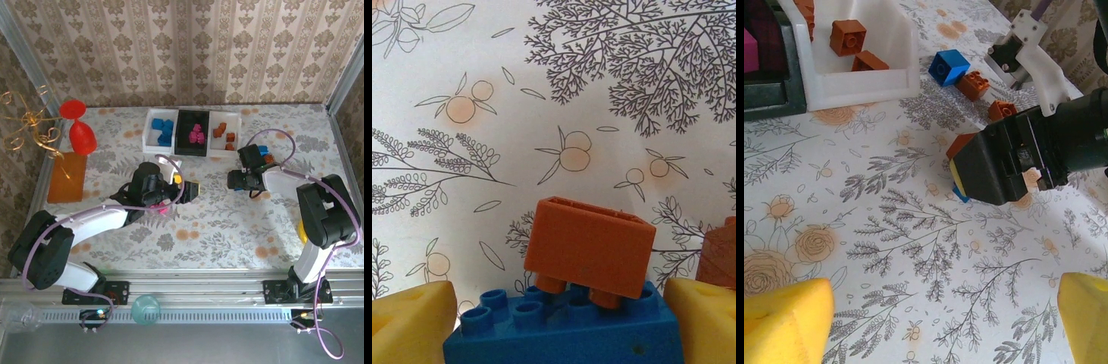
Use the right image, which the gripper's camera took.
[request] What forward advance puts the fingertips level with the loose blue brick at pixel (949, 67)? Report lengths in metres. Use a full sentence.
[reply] The forward offset of the loose blue brick at pixel (949, 67) from the gripper's fingertips along the approach axis is 0.329 m.
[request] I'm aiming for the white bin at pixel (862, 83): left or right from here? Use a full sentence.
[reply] In this image, the white bin at pixel (862, 83) sits on the gripper's left.
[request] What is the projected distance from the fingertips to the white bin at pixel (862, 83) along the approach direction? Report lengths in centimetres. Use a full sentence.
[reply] The approach-axis offset between the TCP and the white bin at pixel (862, 83) is 21.6 cm.
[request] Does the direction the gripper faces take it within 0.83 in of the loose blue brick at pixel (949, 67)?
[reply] no
